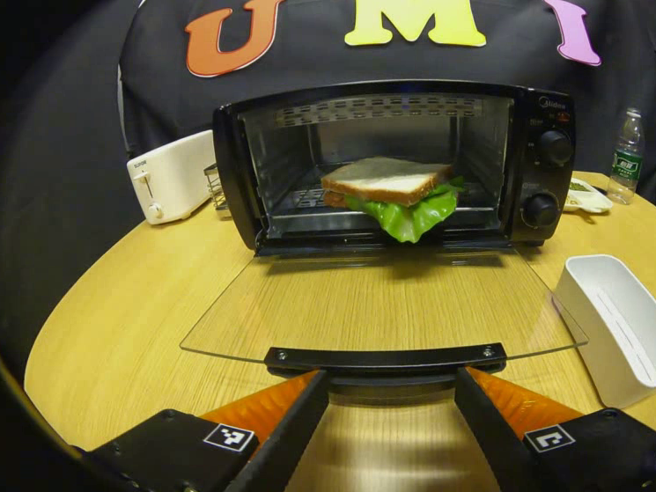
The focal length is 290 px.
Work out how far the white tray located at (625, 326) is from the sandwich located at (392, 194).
approximately 24.9 centimetres
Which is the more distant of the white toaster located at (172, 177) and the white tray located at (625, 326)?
the white toaster
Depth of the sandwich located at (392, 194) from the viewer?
approximately 23.5 centimetres
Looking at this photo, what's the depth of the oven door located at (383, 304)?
approximately 22.4 centimetres
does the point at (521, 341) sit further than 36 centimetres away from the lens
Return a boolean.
false
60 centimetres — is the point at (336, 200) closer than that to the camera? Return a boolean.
true
